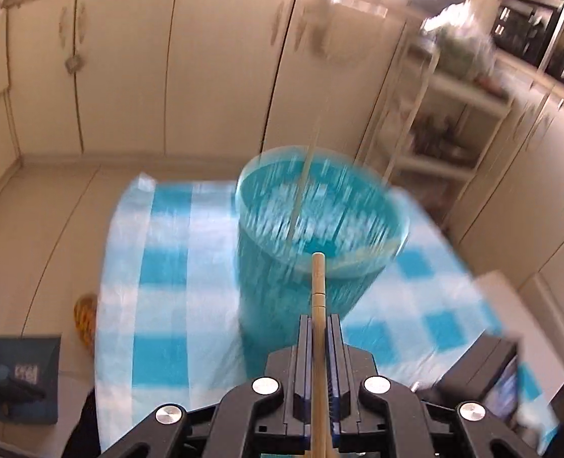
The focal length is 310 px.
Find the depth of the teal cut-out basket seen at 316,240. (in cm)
approx. 31.1 cm
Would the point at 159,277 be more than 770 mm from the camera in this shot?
no
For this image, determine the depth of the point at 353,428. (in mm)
approx. 62 mm
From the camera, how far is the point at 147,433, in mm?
approx. 56 mm
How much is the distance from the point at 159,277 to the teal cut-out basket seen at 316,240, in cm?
approx. 17.7 cm
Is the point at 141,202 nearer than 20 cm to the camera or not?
no
